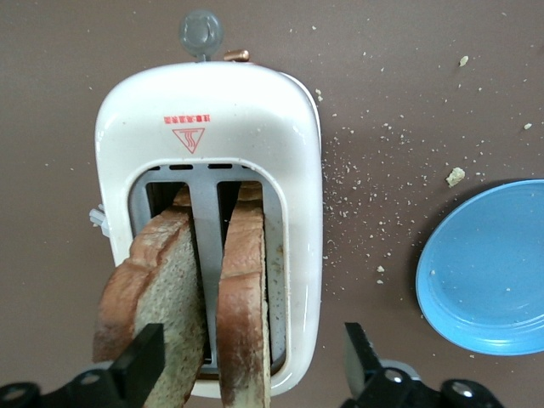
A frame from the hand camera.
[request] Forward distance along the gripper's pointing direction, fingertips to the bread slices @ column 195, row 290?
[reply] about 4.2 centimeters
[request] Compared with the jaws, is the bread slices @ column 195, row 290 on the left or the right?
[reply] left
